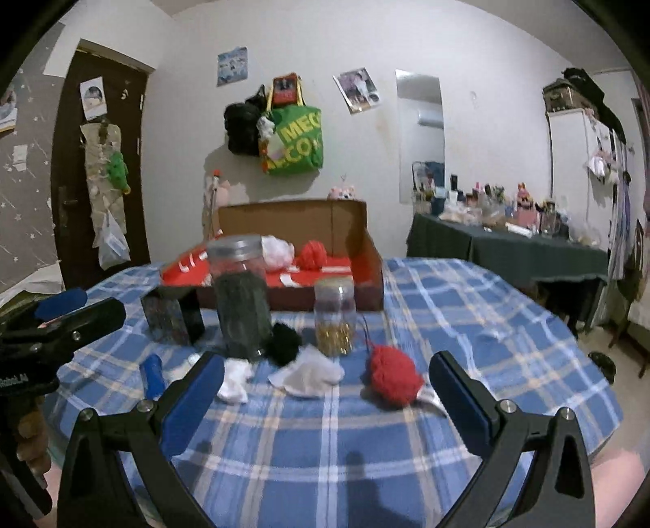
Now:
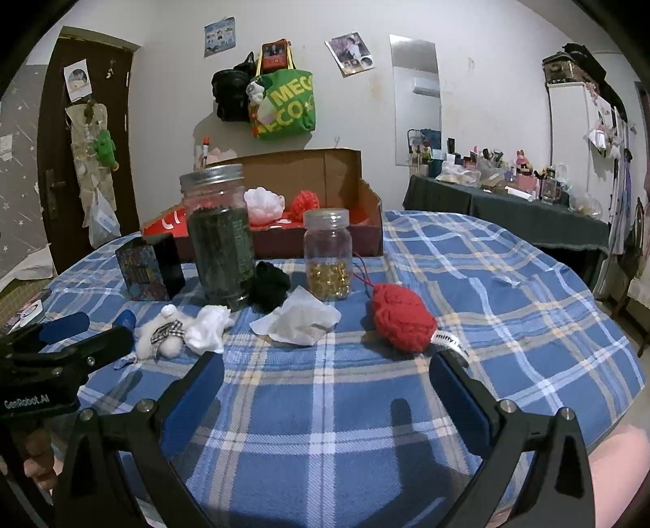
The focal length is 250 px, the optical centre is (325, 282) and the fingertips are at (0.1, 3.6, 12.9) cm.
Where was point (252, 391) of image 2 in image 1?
[272, 433]
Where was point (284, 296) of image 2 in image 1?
[296, 352]
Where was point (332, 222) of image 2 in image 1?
[339, 294]
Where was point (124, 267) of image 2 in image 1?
[149, 313]
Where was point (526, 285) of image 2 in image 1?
[510, 338]
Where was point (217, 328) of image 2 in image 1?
[241, 381]
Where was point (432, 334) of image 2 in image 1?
[417, 391]
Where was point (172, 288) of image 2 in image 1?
[193, 334]
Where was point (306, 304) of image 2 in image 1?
[316, 362]
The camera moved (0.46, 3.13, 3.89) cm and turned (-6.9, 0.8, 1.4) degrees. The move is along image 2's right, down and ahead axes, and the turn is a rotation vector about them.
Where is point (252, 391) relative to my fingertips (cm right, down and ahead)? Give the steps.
In image 1: (272, 433)
Lens distortion: noticeable, but triangulation still works here
Without the rotation = (272, 433) rotated by (6.9, -0.8, -1.4) degrees = (275, 396)
Shift in x = 275 - 252 = 23 px
Pixels from centre = 275 - 325 = -50 px
Depth = (focal length × move right - pixels from centre × move ahead) / shift = (250 × 0.46 - (-50) × 3.89) / 23 = (115 - (-194.5)) / 23 = 309.5 / 23 = 13.5 cm
Right of the camera ≈ -4.4 cm
Down from the camera ≈ 6.5 cm
Offset = (right, down, depth) - fingertips = (-4.4, 6.5, 13.5) - (0.1, 3.6, 12.9) = (-4.5, 2.9, 0.6) cm
Would the fingertips close on that exact spot? no
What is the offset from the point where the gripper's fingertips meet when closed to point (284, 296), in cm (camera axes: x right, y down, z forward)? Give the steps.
In image 1: (296, 352)
Lens distortion: too large to triangulate
Depth ≈ 21.7 cm
Right of the camera = (x - centre x) × depth / focal length = (284 - 325) × 21.7 / 250 = -3.6 cm
Down from the camera = (y - centre y) × depth / focal length = (296 - 282) × 21.7 / 250 = 1.2 cm
Offset = (right, down, depth) - fingertips = (-3.6, 1.2, 21.7) - (0.1, 3.6, 12.9) = (-3.7, -2.4, 8.8) cm
Would the fingertips close on that exact spot? no
